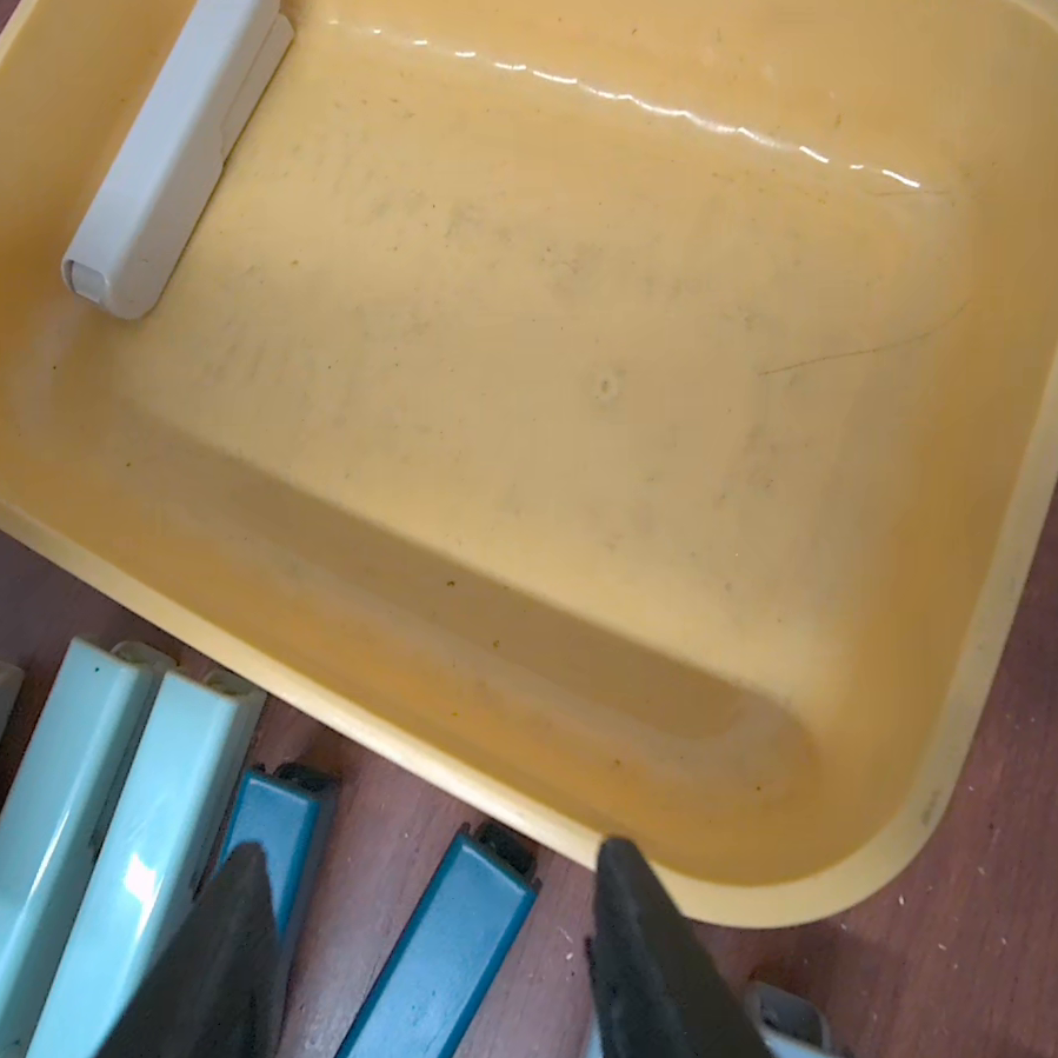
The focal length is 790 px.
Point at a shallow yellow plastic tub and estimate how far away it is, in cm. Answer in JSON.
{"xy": [566, 439], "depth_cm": 27.8}
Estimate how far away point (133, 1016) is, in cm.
6.9
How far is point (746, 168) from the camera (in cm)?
29.1
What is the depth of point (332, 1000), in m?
0.248
